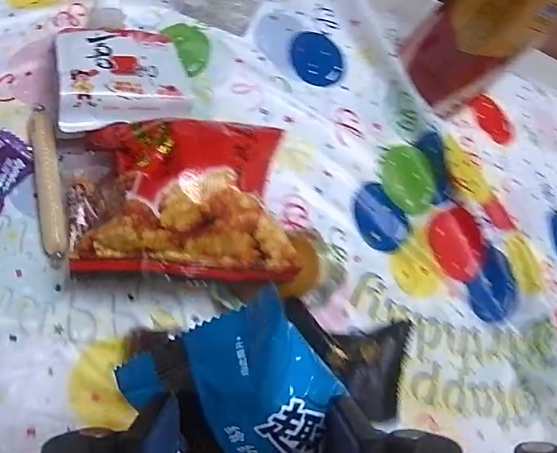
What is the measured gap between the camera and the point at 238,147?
0.903 ft

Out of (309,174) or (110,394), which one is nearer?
(110,394)

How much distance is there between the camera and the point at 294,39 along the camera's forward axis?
0.40m

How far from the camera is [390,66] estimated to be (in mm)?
399

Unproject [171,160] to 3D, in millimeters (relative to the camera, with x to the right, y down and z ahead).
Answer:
(-45, -28, 249)

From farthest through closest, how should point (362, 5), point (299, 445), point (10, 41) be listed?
point (362, 5) → point (10, 41) → point (299, 445)

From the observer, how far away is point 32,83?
1.002 ft

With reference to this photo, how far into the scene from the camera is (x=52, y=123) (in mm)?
293

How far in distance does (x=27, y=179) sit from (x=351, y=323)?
0.613 ft

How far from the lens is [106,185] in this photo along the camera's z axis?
0.920 feet

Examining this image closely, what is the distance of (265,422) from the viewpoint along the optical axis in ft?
0.45

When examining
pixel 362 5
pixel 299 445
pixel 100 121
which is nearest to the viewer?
pixel 299 445

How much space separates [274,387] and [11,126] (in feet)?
0.74

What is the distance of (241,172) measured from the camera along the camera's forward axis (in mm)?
275

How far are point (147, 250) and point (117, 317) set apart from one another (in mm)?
45

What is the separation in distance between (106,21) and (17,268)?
0.16 metres

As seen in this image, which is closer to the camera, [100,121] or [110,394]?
[110,394]

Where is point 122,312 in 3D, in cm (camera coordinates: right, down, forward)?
(-7.4, 4.0, 27.3)

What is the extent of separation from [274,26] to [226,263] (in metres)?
0.21

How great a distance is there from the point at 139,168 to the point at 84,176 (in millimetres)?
48

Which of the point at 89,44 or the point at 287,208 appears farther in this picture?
the point at 287,208

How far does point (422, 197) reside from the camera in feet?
1.24

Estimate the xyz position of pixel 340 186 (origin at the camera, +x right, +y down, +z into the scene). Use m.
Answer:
(0.037, -0.024, 0.355)
